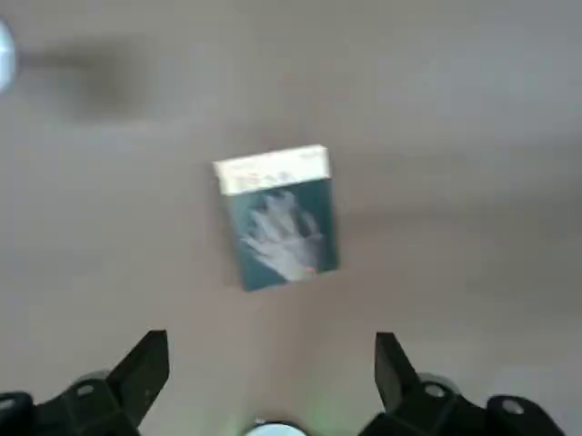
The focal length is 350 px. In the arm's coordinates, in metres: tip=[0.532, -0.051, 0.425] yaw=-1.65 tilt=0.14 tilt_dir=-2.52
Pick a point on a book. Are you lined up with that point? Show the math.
Book: pixel (275, 191)
Where the gripper would land: (268, 196)
Offset right in the image ≈ 0.011 m
Offset up in the image ≈ 0.007 m
Image right, in the arm's axes = (cos(yaw), sin(yaw)) = (cos(-1.65), sin(-1.65)) = (-0.079, -0.997)
Image up, in the arm's axes = (-sin(yaw), cos(yaw)) = (0.997, -0.079)
Move = offset right × image right + offset up × image up = 0.011 × (-0.079, -0.997) + 0.007 × (0.997, -0.079) = (0.006, -0.012) m
New position = tip + move = (0.532, -0.051) + (0.006, -0.012) = (0.538, -0.063) m
Distance to move = √(0.006² + (-0.012)²) = 0.013 m
Lined up (within 0.02 m)? 0.013 < 0.02, so yes
